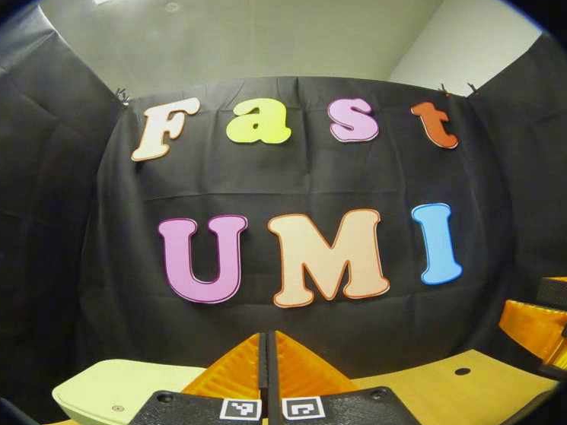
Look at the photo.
Say whether point (366, 113) is located less than 80 inches from the camera that shot this.
Yes
So how far away from us is point (193, 389) in this picture? No need to be exact.
About 3 inches
Point (92, 126) is how far from the camera? No need to be exact.
About 26 inches
Taking depth into account, what's the distance between point (250, 328) and point (193, 389)? No need to be exact.
About 25 inches
If I'm looking through this camera, how far away is point (329, 47)? No need to be exact.
About 62 inches
